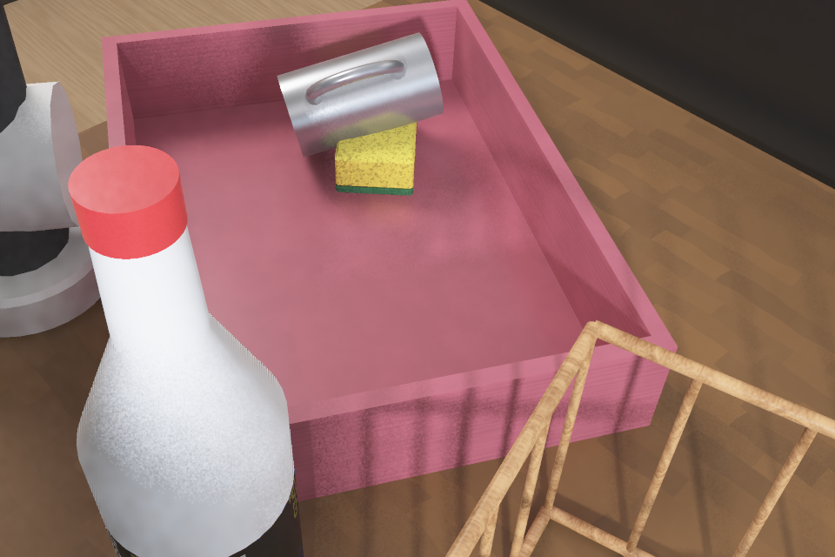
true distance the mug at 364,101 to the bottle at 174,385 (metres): 0.43
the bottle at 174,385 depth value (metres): 0.30
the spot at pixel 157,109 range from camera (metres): 0.77
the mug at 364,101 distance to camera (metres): 0.69
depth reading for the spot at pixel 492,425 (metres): 0.53
